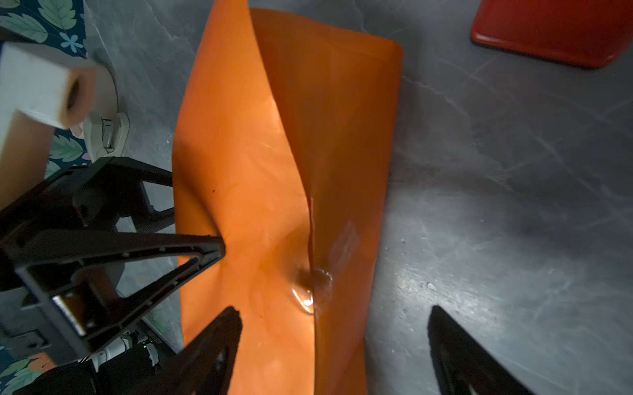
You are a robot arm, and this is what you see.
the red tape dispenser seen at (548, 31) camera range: 0.104 m
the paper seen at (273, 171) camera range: 0.099 m
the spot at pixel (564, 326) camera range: 0.119 m
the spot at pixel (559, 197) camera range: 0.115 m
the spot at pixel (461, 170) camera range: 0.136 m
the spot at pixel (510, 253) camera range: 0.128 m
